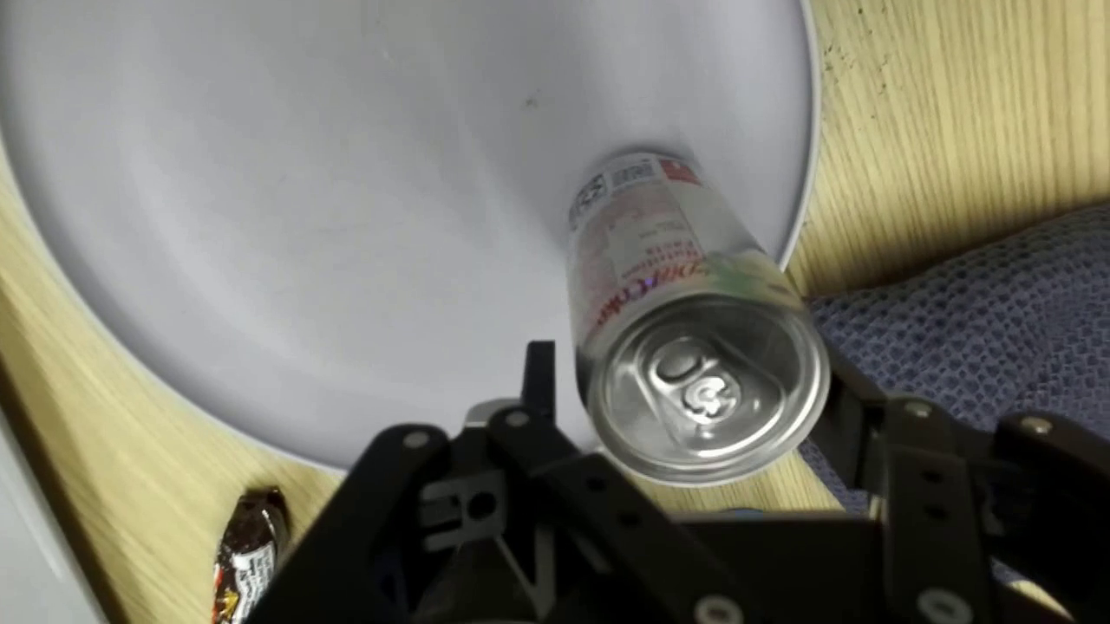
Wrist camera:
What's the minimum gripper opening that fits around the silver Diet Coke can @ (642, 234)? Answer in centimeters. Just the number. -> 5.3
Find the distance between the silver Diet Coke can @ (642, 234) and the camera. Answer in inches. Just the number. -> 6.3
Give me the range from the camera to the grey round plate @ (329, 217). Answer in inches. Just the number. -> 9.0
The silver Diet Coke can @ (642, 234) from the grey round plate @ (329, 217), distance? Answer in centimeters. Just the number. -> 12.7
